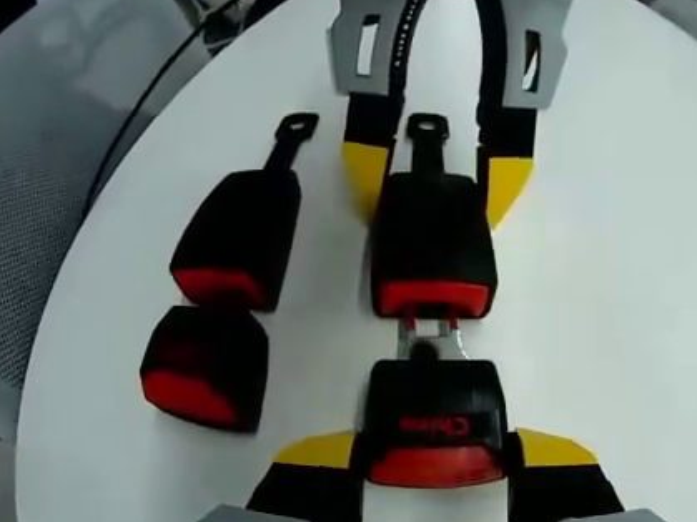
Measure how far the spot at pixel (408, 331) and the spot at pixel (488, 328) are from each other.
(1) 1.2 centimetres
(2) 2.2 centimetres
(3) 0.7 centimetres
(4) 3.8 centimetres
(4)
What's the depth to the spot at pixel (493, 153)?
(1) 14.3 centimetres
(2) 21.4 centimetres
(1)
Estimate the distance from the camera to the spot at pixel (300, 29).
(1) 78.3 centimetres
(2) 155.8 centimetres
(3) 39.4 centimetres
(3)
closer one? the spot at pixel (644, 158) / the spot at pixel (408, 331)
(1) the spot at pixel (408, 331)
(2) the spot at pixel (644, 158)
(1)
I need to know: is the spot at pixel (488, 328) over 30 centimetres from the camera?
(1) No
(2) Yes
(1)
Calculate the distance from the spot at pixel (644, 158) to the spot at pixel (300, 29).
(1) 206.7 centimetres
(2) 42.8 centimetres
(3) 94.1 centimetres
(4) 19.5 centimetres
(2)
